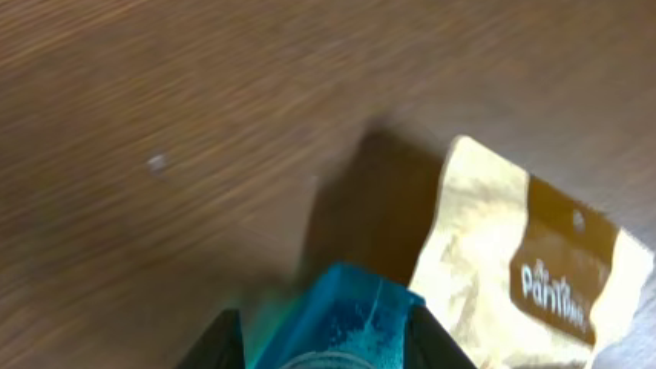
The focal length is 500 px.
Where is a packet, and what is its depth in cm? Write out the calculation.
Location: (531, 273)
Edge pixels: (428, 240), (607, 344)
Span in the image = √((607 - 428)² + (344 - 240)²) = 207 px
Physical span ≈ 10.6 cm
Distance = focal length × physical span / span in the image = 500 × 10.6 / 207 = 25.6 cm
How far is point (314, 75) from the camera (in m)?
0.243
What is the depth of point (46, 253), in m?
0.207
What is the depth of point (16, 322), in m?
0.202
